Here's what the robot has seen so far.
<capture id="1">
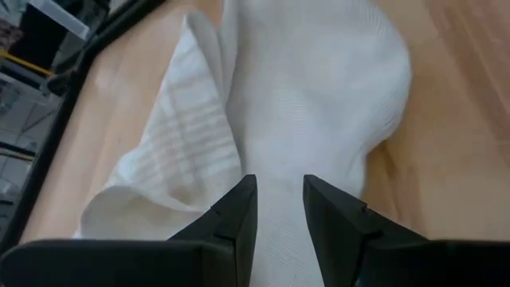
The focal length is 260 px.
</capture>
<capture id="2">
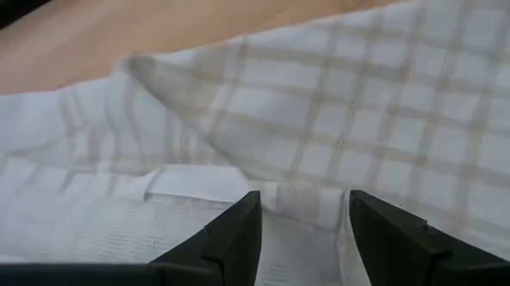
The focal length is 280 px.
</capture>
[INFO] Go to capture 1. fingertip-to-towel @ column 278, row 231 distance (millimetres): 55
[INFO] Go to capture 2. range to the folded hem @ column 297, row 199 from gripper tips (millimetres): 25
